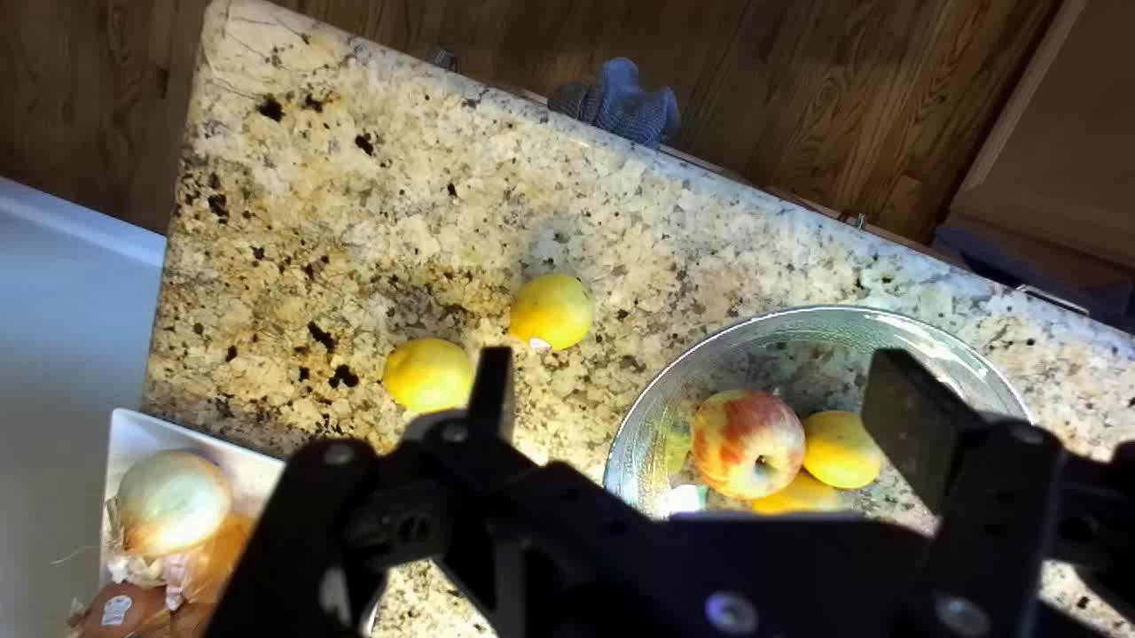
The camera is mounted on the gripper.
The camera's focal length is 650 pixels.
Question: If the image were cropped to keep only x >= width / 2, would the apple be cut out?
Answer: No.

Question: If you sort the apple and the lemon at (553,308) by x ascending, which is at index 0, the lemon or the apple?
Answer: The lemon.

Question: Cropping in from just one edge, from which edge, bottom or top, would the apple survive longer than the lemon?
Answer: Top.

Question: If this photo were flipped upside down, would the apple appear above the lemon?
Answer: Yes.

